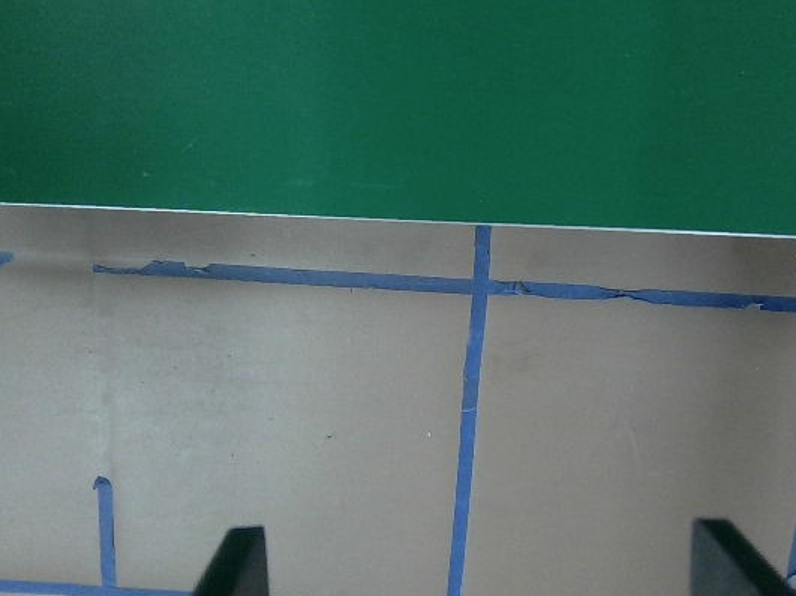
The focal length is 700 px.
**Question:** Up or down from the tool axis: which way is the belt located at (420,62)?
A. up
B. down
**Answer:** A.

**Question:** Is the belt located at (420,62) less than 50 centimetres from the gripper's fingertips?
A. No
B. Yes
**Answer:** B.

